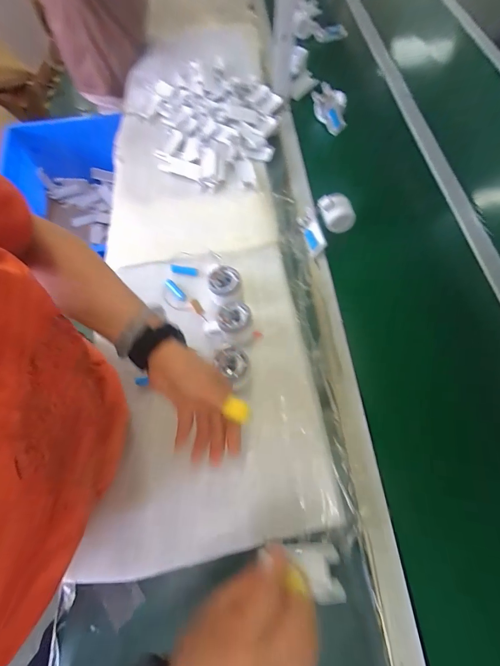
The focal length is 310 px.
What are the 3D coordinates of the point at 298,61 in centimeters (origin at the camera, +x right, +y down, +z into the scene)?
(14.1, -79.3, 89.1)

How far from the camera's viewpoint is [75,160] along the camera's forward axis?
1.026 m

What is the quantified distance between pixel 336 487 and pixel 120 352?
0.345 m

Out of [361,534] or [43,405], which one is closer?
[43,405]

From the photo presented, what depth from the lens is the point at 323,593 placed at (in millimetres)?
295

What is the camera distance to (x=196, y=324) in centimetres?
53.1

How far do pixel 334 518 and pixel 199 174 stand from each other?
71.0 centimetres

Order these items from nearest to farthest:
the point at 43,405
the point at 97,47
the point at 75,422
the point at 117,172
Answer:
the point at 43,405 → the point at 75,422 → the point at 117,172 → the point at 97,47

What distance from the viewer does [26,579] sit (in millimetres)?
198

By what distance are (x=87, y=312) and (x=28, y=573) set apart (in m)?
0.230

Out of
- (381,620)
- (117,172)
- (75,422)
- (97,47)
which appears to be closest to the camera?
(75,422)

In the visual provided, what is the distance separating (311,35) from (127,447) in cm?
141.3

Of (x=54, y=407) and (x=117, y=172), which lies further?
(x=117, y=172)

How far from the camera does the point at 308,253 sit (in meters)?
0.616

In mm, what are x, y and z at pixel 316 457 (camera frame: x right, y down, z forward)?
(99, 186, 454)

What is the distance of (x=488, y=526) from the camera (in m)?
0.682

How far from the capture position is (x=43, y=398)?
0.729 feet

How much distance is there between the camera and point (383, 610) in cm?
38.4

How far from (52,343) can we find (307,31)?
138.2 centimetres

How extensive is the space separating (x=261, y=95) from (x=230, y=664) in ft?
3.554

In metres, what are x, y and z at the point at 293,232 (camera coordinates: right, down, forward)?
(0.091, -0.212, 0.643)

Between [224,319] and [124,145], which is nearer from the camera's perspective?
[224,319]

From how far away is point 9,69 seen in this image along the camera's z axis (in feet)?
5.208
